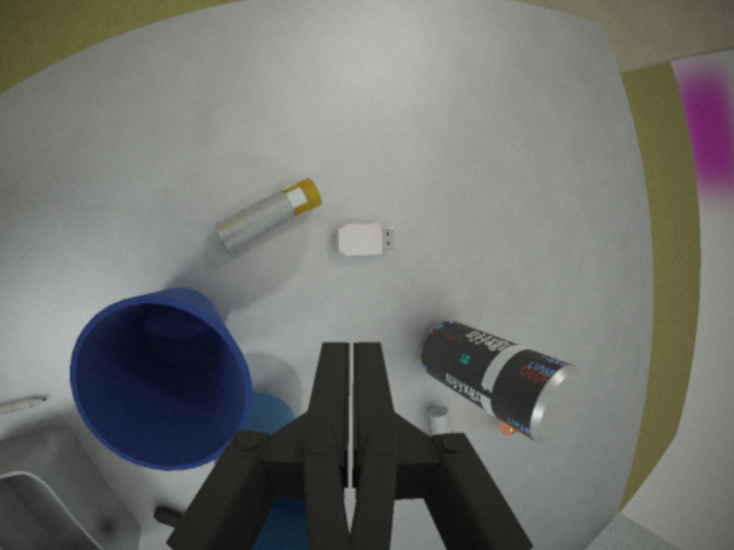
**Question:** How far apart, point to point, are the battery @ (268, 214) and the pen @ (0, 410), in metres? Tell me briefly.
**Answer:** Approximately 0.269 m.

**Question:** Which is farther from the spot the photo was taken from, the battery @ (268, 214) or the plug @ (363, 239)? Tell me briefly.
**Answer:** Probably the plug.

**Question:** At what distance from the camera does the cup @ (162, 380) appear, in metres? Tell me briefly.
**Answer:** About 0.188 m from the camera.

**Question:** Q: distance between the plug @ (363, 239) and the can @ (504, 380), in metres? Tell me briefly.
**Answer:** approx 0.136 m

